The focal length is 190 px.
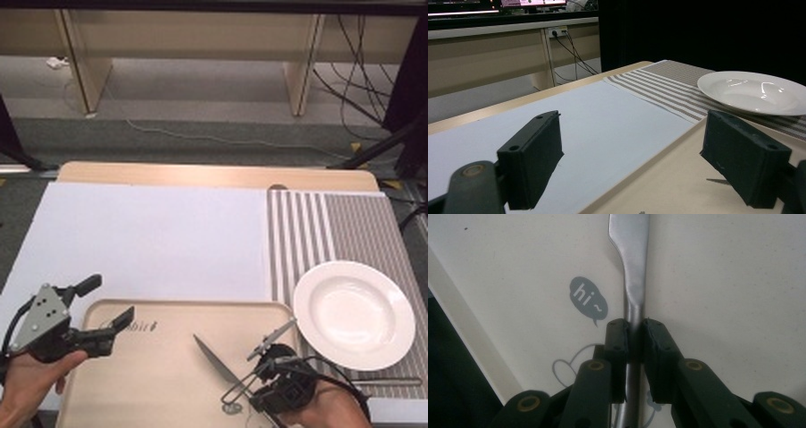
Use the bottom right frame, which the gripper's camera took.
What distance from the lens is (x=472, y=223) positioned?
0.141m

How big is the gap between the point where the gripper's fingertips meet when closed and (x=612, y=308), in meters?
0.018

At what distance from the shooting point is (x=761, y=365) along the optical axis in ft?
0.318

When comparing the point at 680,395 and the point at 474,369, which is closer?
the point at 680,395

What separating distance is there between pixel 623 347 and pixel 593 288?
0.058 m

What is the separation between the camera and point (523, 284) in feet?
0.431

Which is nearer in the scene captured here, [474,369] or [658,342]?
[658,342]

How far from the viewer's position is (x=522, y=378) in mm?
133

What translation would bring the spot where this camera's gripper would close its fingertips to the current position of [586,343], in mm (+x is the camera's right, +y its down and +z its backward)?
(-28, 8, -9)

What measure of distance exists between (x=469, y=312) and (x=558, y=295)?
0.239 ft

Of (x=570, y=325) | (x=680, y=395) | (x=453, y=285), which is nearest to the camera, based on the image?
(x=680, y=395)

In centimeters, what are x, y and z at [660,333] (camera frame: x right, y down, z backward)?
(1.8, 0.5, -8.0)

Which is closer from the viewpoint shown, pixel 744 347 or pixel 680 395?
pixel 680 395

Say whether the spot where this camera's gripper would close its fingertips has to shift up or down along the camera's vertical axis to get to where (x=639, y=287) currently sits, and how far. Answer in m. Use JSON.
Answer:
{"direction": "up", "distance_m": 0.023}

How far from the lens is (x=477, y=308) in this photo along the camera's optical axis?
0.464ft

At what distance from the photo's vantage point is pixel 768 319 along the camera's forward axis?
9.6 centimetres

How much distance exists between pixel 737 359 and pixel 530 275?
13.4 cm

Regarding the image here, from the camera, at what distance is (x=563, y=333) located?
0.125m

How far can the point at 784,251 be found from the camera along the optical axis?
0.311 feet

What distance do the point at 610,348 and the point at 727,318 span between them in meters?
0.068

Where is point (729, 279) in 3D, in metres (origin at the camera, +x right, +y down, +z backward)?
(0.059, -0.022, -0.101)

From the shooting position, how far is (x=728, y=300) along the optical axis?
3.98 inches

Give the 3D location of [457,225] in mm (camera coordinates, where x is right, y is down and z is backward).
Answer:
(-119, -72, -145)

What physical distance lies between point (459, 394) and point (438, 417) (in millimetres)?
29

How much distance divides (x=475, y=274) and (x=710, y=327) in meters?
0.163

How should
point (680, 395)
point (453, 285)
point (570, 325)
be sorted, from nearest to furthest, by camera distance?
point (680, 395) < point (570, 325) < point (453, 285)

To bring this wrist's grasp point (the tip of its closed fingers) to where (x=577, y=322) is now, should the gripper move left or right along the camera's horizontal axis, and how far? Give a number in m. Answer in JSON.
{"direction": "left", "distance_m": 0.034}
